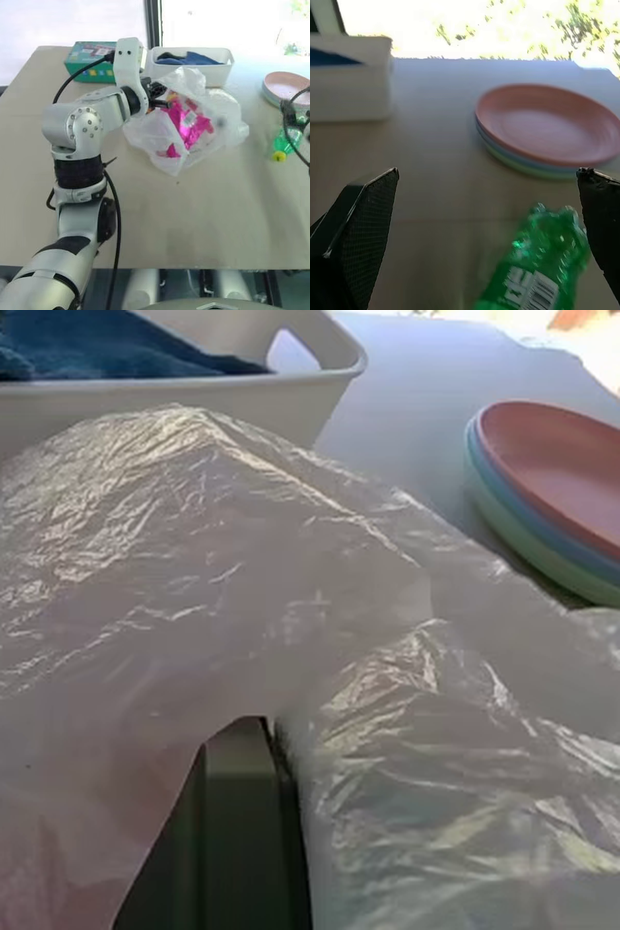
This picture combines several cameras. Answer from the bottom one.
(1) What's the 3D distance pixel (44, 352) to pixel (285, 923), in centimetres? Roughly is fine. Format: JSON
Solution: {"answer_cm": 36}
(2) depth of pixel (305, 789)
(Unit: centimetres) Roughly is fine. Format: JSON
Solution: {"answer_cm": 7}
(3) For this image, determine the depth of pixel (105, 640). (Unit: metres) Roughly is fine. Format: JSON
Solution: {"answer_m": 0.13}
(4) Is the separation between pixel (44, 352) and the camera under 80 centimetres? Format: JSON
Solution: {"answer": true}
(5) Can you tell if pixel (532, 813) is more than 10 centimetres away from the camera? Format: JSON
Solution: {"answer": false}
